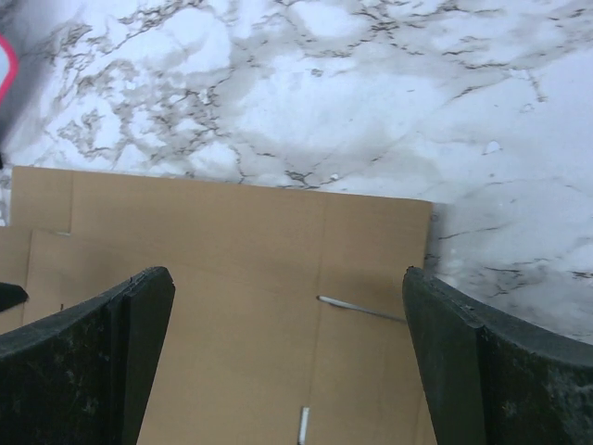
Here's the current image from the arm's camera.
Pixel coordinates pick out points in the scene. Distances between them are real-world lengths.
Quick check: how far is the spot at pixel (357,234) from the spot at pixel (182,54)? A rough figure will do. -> 0.19 metres
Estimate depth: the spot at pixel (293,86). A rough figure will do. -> 0.24 metres
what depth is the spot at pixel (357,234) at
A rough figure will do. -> 0.21 metres
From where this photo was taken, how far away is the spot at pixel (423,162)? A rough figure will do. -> 0.20 metres
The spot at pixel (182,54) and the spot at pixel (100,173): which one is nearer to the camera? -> The spot at pixel (182,54)
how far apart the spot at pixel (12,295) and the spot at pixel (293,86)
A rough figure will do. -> 0.25 metres
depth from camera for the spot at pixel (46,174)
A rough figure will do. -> 0.39 metres
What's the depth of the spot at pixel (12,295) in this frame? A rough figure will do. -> 0.29 metres
